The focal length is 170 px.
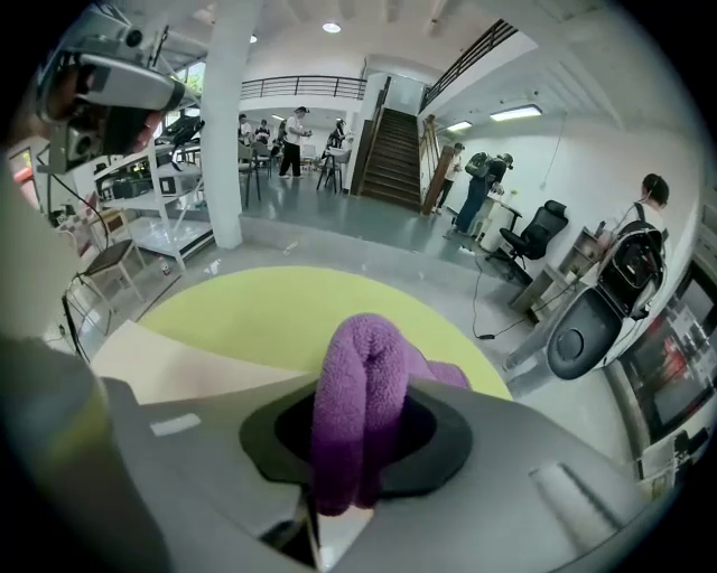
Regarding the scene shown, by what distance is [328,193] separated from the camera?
2.514 metres

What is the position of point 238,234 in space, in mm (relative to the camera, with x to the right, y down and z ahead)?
(-1207, -530, 1431)

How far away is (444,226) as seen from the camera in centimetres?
244.5

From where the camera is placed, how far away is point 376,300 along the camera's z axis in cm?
27.2

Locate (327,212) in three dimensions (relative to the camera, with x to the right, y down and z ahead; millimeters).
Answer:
(-355, -861, 1809)

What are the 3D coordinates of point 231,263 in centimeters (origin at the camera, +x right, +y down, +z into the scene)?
(-114.4, -21.4, 129.2)

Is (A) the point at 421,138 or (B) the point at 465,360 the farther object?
(A) the point at 421,138

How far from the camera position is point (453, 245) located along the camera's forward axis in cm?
187.8

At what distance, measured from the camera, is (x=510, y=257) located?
1728 millimetres

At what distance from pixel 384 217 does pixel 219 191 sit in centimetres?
181.5

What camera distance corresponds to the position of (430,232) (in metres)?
2.032

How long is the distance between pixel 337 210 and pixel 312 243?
25.86 inches

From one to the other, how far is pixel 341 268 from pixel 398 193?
224.1 cm

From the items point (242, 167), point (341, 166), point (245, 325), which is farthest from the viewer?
point (341, 166)

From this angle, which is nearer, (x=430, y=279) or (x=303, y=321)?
(x=303, y=321)

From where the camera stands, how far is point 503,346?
45.78 inches

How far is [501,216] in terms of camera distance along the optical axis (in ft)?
5.972

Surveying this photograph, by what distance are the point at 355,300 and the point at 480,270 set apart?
5.948 feet

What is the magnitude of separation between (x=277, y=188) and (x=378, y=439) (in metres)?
3.047

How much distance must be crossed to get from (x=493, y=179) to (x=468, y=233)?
0.971 m

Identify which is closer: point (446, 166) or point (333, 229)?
point (333, 229)

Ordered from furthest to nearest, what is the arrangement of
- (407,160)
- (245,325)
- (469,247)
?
1. (407,160)
2. (469,247)
3. (245,325)

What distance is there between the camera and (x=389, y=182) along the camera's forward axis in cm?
288.4
